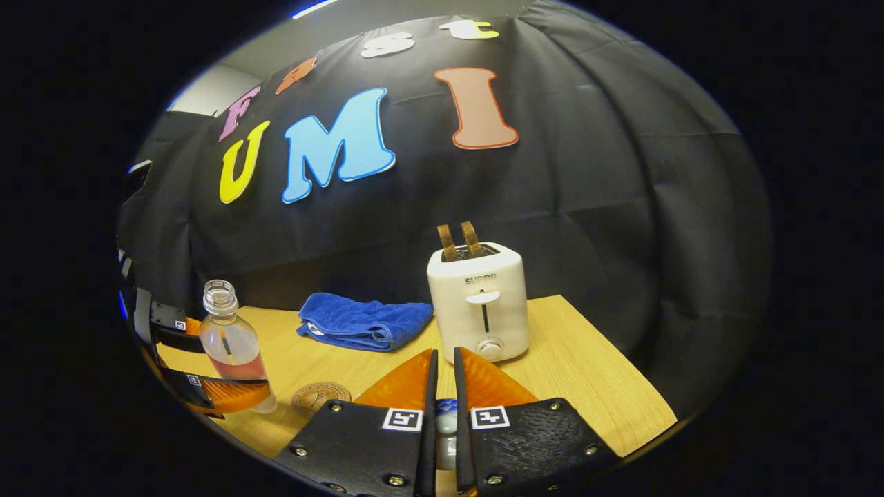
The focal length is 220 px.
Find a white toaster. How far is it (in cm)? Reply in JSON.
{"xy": [477, 285], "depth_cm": 24.4}
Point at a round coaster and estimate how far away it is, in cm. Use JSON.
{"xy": [314, 394], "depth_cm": 19.8}
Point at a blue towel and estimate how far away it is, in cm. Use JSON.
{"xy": [354, 325], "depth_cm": 38.7}
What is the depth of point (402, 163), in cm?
44.7
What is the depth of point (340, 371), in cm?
27.3
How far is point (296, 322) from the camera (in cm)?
47.5
